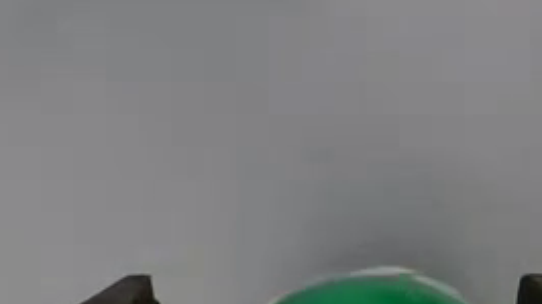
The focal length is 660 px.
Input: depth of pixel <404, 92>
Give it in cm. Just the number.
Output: 20.2
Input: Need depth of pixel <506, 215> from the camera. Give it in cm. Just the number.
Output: 19.4
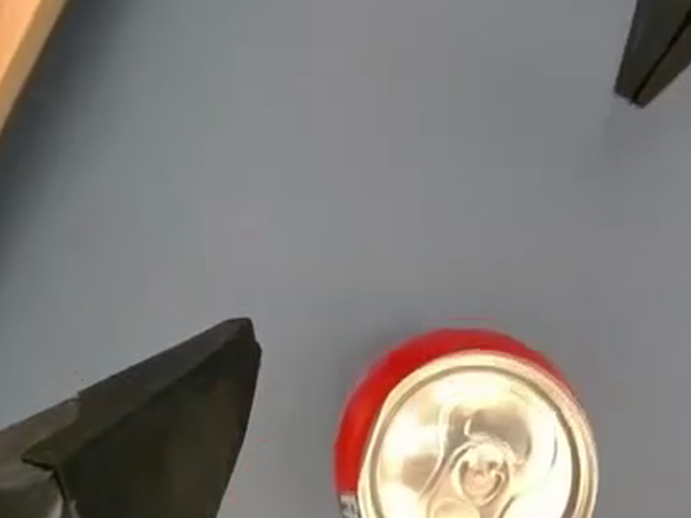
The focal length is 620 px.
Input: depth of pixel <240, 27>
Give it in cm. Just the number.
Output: 27.5
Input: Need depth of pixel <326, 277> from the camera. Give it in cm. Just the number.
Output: 25.9
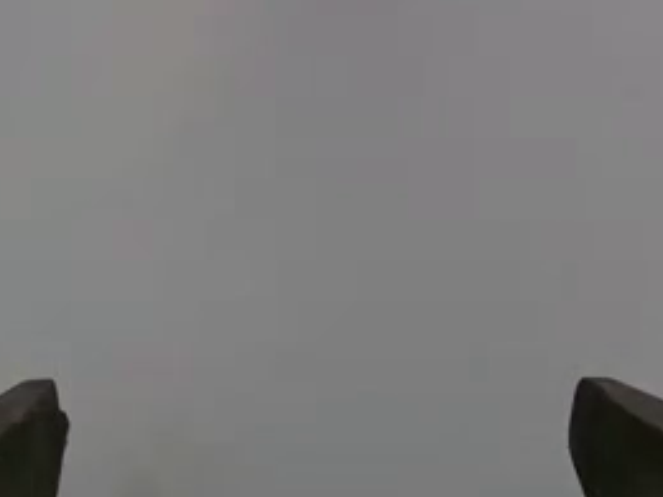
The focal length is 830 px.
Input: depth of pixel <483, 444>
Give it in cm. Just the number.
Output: 15.6
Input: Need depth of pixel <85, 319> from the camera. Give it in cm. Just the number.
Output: 15.6
